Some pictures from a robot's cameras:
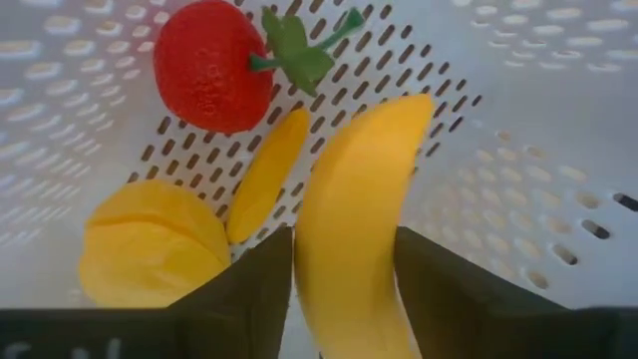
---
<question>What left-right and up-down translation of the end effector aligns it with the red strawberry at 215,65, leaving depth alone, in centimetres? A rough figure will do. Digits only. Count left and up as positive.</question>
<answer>+4, +5</answer>
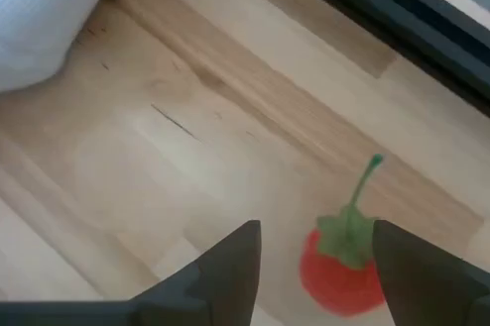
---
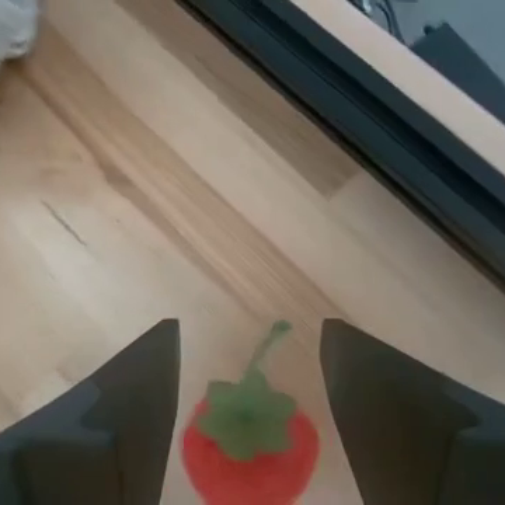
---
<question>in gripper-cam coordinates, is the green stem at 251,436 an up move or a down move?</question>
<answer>down</answer>
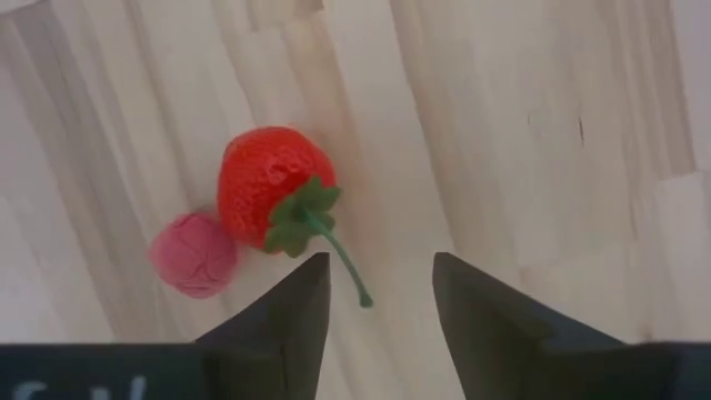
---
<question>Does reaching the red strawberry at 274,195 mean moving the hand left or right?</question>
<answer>left</answer>
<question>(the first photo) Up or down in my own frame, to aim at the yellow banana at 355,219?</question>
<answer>up</answer>
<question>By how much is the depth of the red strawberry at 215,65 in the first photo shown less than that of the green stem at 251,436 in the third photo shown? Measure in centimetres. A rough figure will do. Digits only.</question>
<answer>2</answer>
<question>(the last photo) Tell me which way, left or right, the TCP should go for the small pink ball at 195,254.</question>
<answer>left</answer>
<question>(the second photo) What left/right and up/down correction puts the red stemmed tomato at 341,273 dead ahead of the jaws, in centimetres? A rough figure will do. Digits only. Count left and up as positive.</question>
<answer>-1, -2</answer>
